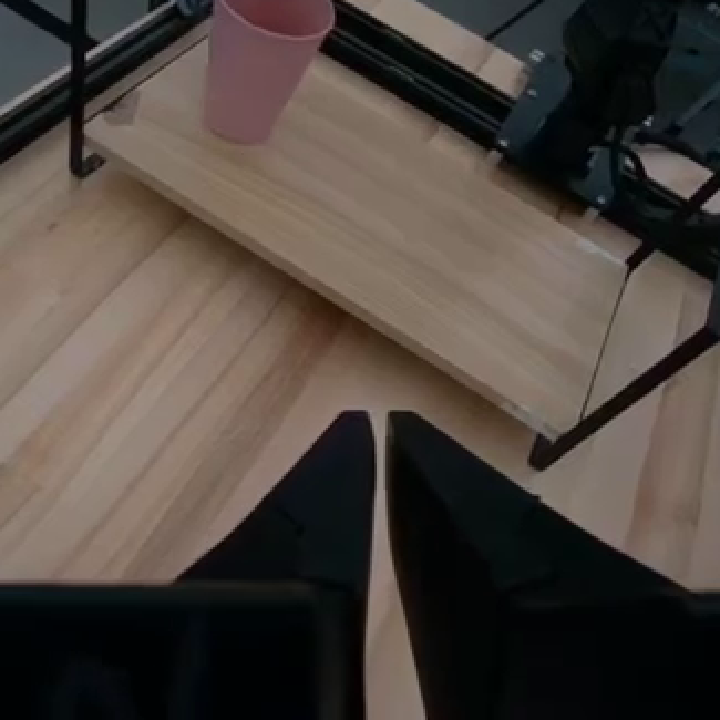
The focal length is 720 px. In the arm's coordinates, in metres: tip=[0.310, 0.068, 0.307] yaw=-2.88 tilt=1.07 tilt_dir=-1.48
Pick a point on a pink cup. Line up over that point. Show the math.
Pink cup: at (253, 56)
Where the gripper would land: below the picture
Gap right in the picture ≈ -0.009 m
Gap up in the picture ≈ 0.382 m
Picture right, in the arm's axes = (cos(yaw), sin(yaw)) = (cos(-2.88), sin(-2.88)) = (-0.966, -0.259)
Picture up, in the arm's axes = (-sin(yaw), cos(yaw)) = (0.259, -0.966)
Move = gap right × picture right + gap up × picture up = -0.009 × (-0.966, -0.259) + 0.382 × (0.259, -0.966) = (0.108, -0.367) m
Goal = tip + move = (0.310, 0.068) + (0.108, -0.367) = (0.418, -0.299) m
Length of the move = √(0.108² + (-0.367)²) = 0.383 m
Lined up before moving (within 0.02 m)? 0.383 ≥ 0.02, so no
